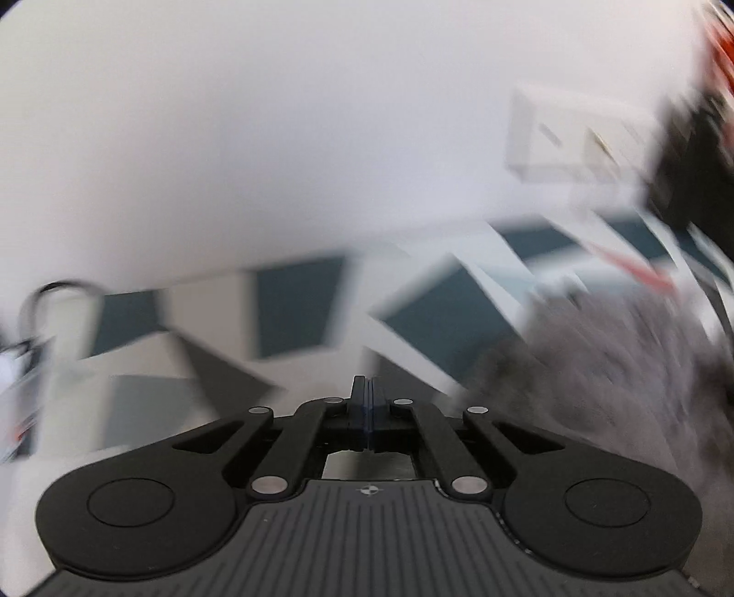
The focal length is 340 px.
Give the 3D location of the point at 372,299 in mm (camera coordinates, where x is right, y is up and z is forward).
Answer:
(4, 4, 283)

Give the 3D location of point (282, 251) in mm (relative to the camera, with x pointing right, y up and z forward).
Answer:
(-85, 52, 335)

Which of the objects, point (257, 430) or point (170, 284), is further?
point (170, 284)

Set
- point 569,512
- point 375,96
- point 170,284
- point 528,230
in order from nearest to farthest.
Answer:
1. point 569,512
2. point 375,96
3. point 170,284
4. point 528,230

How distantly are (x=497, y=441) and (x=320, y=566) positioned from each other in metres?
0.053

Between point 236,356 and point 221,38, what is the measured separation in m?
0.255

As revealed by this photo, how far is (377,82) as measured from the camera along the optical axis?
252 millimetres

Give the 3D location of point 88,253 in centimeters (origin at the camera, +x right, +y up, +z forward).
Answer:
(-29.3, 5.3, 26.8)

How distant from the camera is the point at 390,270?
0.308m

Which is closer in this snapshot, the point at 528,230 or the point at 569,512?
the point at 569,512

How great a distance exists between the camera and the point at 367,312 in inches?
10.72

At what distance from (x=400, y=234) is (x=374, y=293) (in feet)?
0.301

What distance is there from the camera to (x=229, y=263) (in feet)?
1.070

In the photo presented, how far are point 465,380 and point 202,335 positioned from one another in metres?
0.207

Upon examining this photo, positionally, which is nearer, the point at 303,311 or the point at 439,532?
the point at 439,532

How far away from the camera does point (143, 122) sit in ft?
0.704

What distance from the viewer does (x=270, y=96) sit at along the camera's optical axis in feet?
0.780

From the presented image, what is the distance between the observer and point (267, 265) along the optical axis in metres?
0.320

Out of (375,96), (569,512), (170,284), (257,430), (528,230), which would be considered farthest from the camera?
(528,230)

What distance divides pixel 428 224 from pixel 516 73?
0.194 metres

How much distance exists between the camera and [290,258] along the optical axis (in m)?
0.326

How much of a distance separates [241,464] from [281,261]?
27.0 centimetres

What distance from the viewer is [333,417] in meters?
0.102
